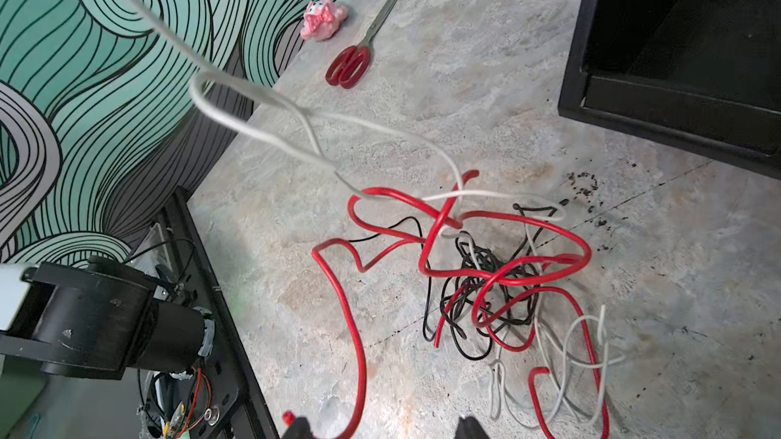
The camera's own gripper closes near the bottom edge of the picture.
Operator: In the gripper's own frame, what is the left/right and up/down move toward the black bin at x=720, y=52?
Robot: 8 inches right / 3 inches up
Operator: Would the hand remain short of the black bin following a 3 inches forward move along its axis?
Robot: Yes
